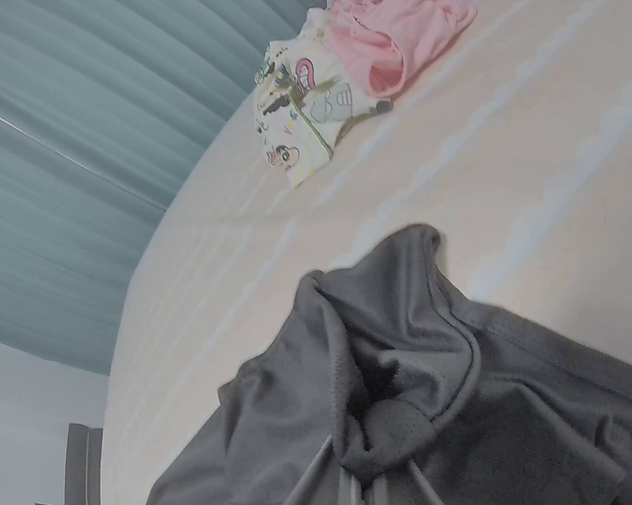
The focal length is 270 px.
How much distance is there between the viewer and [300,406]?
0.131 metres

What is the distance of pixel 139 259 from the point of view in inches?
65.81

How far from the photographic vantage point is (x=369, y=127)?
238 mm

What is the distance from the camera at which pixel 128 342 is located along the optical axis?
687 millimetres

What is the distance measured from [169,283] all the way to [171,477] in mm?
397

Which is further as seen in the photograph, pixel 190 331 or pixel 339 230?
pixel 190 331

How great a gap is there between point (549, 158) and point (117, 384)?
0.973 meters

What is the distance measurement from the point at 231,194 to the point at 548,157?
0.426 metres

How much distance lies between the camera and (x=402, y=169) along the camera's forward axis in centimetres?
18.1

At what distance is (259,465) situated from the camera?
0.405 feet

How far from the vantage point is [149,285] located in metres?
0.711

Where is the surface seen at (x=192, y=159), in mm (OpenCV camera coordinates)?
(-696, -528, 1467)

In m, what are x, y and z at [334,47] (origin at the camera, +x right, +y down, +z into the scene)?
(0.012, -0.201, 0.237)

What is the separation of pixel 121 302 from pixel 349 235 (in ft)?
7.179

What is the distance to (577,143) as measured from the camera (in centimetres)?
9.7

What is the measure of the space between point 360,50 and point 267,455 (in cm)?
32.6

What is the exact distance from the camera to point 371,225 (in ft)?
0.579

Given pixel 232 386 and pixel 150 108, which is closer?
pixel 232 386

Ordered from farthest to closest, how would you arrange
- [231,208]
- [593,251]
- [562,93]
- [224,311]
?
[231,208]
[224,311]
[562,93]
[593,251]

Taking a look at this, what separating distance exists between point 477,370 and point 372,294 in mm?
55

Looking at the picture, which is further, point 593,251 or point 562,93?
point 562,93

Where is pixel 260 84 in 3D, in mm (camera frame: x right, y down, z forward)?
(-85, -244, 370)

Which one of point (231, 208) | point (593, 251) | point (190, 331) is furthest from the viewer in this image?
point (231, 208)
